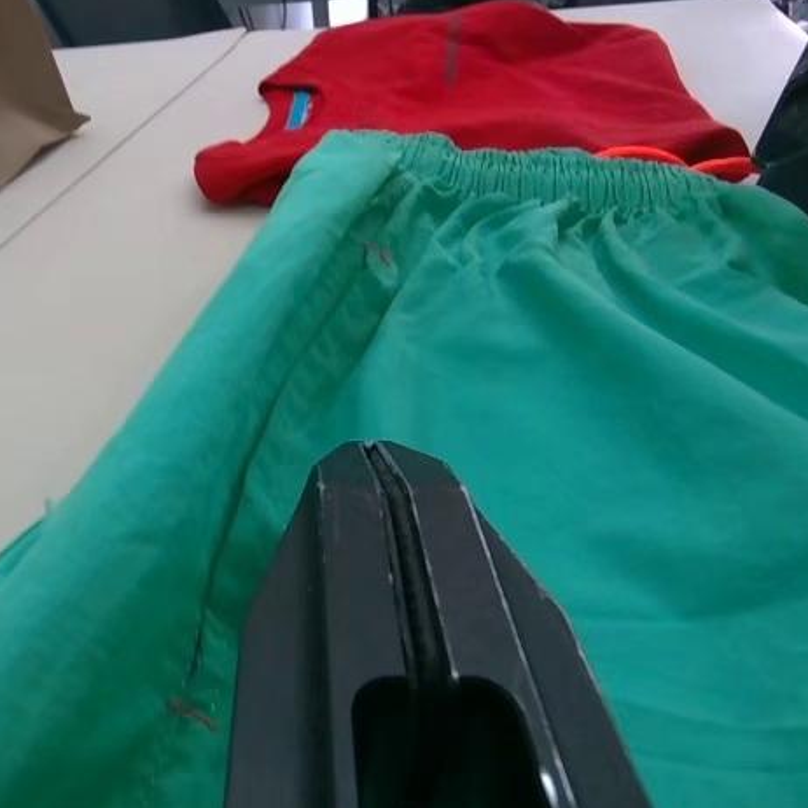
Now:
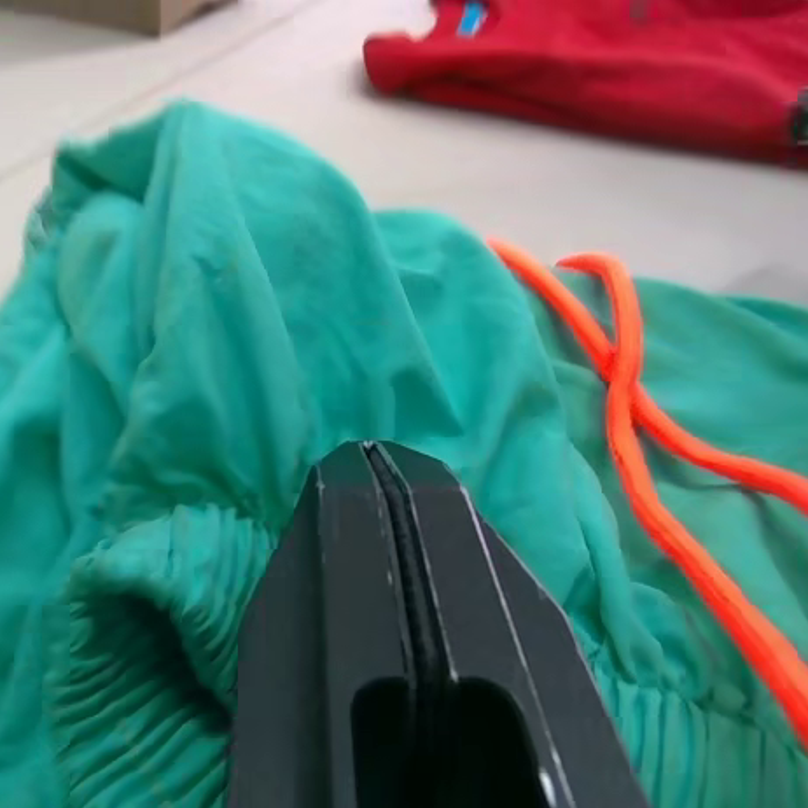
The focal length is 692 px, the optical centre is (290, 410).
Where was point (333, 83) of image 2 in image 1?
[171, 204]
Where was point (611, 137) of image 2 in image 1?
hidden
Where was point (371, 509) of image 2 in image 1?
on the gripper
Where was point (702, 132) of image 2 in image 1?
hidden
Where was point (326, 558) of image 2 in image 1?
on the gripper
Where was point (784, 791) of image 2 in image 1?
out of view
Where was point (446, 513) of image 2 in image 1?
on the gripper
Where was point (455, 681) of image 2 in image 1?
on the gripper
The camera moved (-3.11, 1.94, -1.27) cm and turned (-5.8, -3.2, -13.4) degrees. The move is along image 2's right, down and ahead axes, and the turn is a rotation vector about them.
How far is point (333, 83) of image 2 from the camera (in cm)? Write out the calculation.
Match in image 1: (171, 204)
Lens distortion: small
With the camera's turn undone = (171, 204) rotated by (5.8, 3.2, 13.4) degrees = (267, 109)
Disparity in x = 267 − 333 = -66 px
Pixels from centre = 267 − 290 = -23 px
Depth = (focal length × move right − pixels from centre × move ahead) / disparity = (692 × (-3.11) − (-23) × (-1.27)) / (-66) = (-2152.12 − 29.21) / (-66) = -2181.33 / (-66) = 33.1 cm
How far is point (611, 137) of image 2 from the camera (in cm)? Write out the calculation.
Match in image 1: hidden, so can't triangulate
Estimated depth ≈ 28.7 cm
